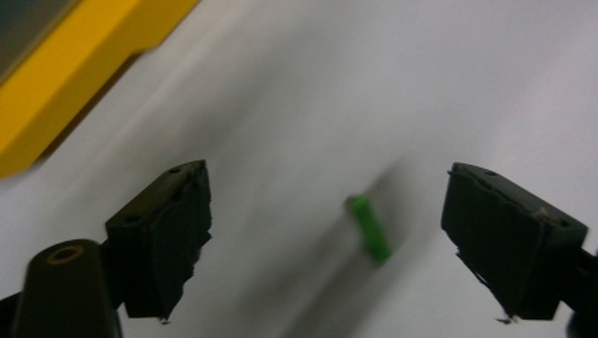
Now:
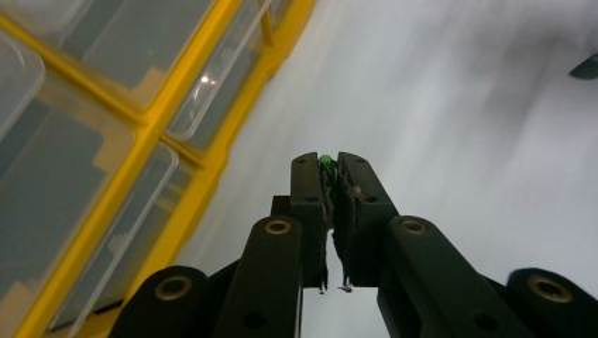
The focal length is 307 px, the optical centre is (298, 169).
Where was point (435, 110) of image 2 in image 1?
out of view
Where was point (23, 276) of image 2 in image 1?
out of view
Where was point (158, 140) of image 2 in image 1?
out of view
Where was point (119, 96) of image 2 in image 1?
out of view
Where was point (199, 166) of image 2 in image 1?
out of view
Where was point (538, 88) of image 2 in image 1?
out of view
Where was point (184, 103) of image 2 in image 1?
out of view
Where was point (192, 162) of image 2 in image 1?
out of view
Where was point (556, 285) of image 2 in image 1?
on the gripper
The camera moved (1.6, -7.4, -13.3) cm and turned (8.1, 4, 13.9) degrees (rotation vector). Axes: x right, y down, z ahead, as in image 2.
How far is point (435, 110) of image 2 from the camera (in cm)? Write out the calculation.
Match in image 1: out of view, so can't triangulate
Estimated depth ≈ 28.3 cm
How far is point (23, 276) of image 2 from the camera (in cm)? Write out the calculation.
Match in image 1: out of view, so can't triangulate
Estimated depth ≈ 12.5 cm
